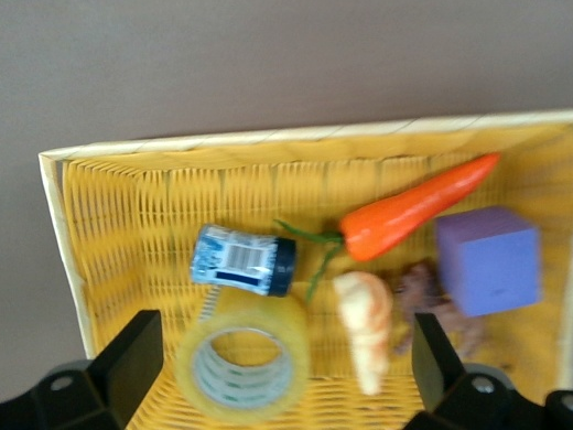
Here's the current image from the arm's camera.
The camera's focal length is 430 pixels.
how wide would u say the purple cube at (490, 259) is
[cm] 7.8 centimetres
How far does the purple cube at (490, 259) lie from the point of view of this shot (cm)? 31.7 centimetres
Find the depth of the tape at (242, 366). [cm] 40.6 centimetres
